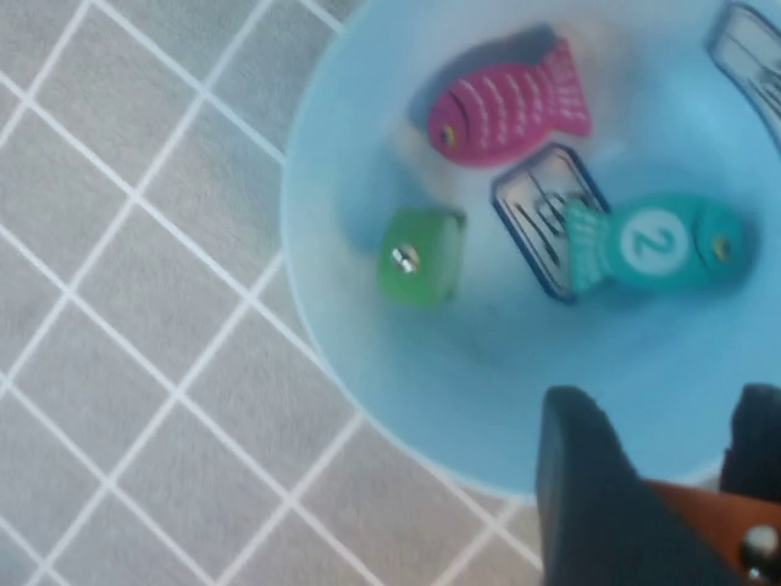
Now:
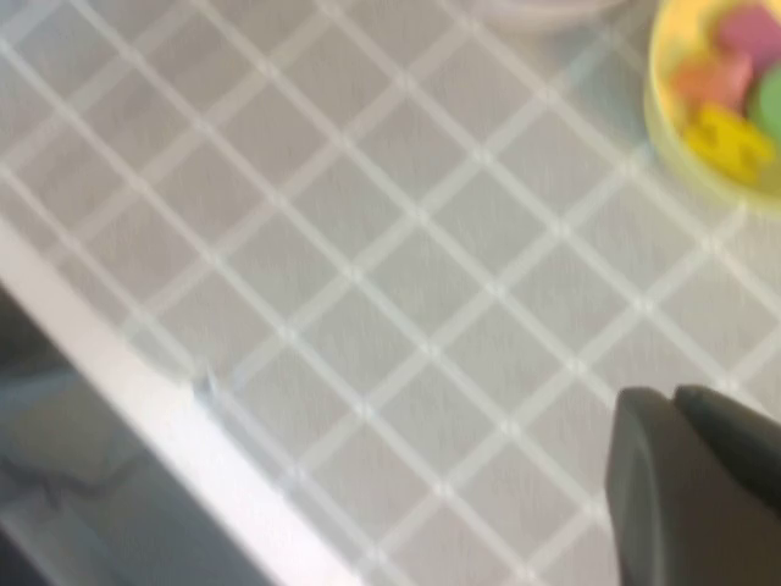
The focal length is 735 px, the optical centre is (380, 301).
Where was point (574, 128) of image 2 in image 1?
out of view
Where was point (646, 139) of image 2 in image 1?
out of view
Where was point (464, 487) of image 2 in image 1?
out of view
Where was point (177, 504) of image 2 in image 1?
out of view
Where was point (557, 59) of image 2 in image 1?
out of view
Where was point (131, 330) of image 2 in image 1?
out of view
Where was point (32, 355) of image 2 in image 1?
out of view
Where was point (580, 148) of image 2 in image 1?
out of view
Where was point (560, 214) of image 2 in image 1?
out of view
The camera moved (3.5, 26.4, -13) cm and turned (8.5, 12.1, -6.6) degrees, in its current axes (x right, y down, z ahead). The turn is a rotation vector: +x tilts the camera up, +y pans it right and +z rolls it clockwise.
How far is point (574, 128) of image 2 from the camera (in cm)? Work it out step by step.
In image 1: out of view, so can't triangulate
Depth ≈ 32.2 cm
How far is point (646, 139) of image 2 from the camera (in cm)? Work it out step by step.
In image 1: out of view, so can't triangulate
Depth ≈ 31.9 cm
